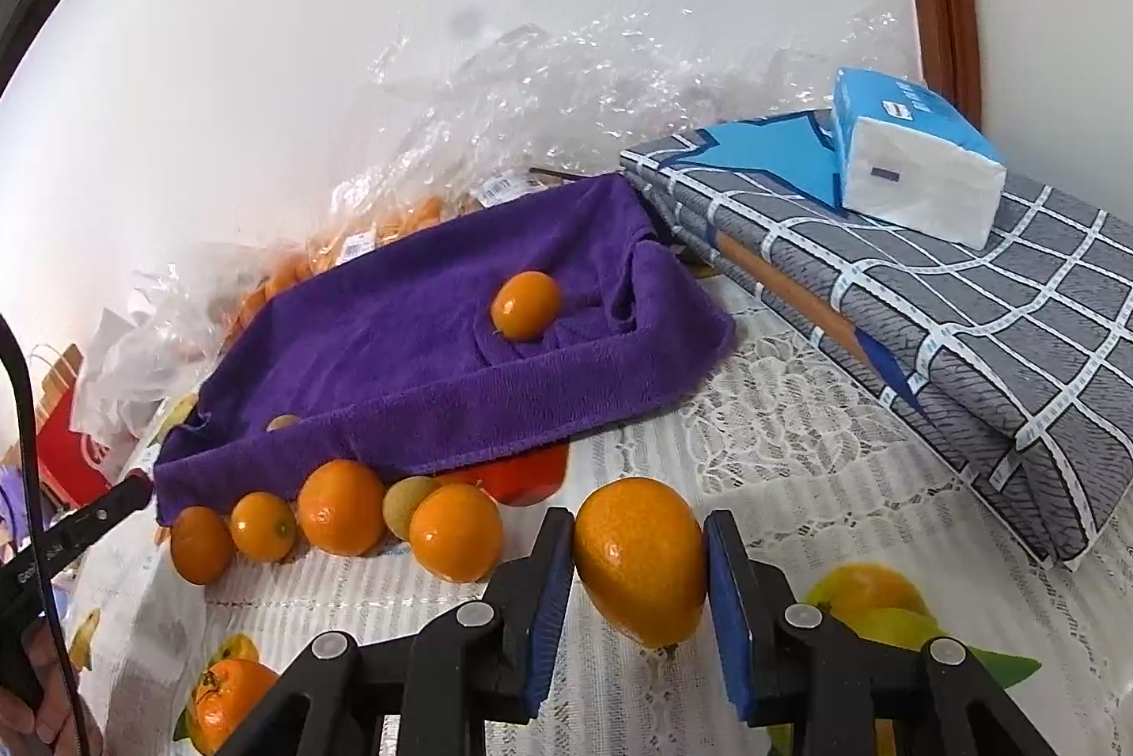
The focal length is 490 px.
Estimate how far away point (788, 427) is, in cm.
17.3
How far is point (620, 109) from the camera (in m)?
0.389
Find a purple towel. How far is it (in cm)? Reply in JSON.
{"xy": [385, 351], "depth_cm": 27.0}
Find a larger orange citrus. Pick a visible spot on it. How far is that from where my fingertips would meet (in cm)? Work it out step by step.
Where the fingertips would meet: pixel (643, 533), depth: about 12.9 cm
Larger orange citrus: pixel (636, 537), depth: about 10.3 cm
Forward = object depth - fingertip depth = 10.3 - 12.9 = -2.6 cm
Right of the fingertips: about -0.2 cm
Down from the fingertips: about -0.6 cm
Straight-line distance = sqrt(forward^2 + right^2 + down^2) = sqrt((-2.6)^2 + (-0.2)^2 + (-0.6)^2) = 2.7 cm
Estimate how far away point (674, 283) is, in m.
0.201
